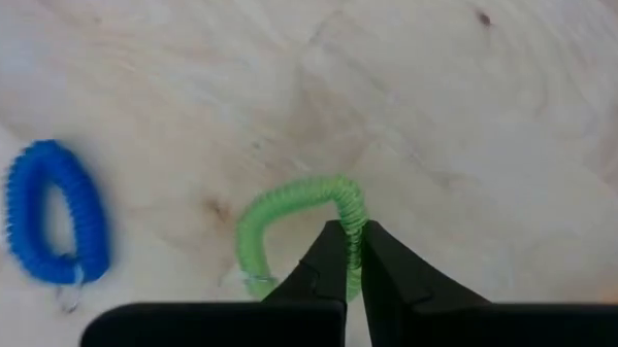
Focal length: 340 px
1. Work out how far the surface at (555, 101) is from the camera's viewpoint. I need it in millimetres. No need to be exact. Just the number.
141
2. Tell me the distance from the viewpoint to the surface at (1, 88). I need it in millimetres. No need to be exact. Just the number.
143
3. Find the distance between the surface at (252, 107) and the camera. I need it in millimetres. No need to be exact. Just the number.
144
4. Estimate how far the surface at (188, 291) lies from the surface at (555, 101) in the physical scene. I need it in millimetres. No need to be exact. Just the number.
186
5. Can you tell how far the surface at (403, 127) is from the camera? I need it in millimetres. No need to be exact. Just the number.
144
